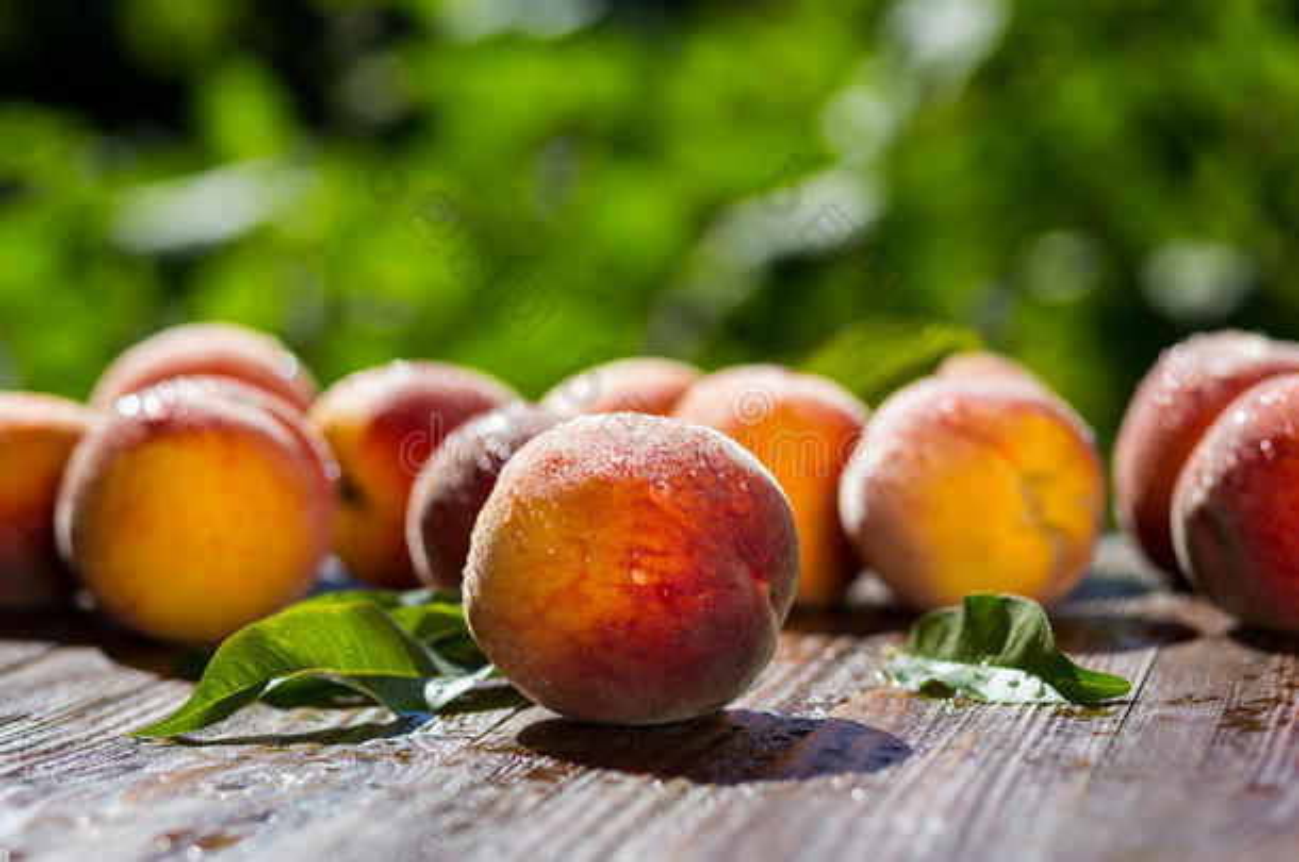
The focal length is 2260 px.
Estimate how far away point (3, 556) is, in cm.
65.0
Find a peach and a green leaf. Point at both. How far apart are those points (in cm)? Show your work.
Peach: pixel (631, 571), depth ≈ 48.3 cm
Green leaf: pixel (339, 658), depth ≈ 51.4 cm
Offset across the image ≈ 7.0 cm
Depth offset = 51.4 - 48.3 = 3.1 cm
Total distance = √(offset across the image² + depth offset²) = √(7.0² + 3.1²) = 7.7 cm
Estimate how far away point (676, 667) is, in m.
0.48
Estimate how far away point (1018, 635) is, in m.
0.52
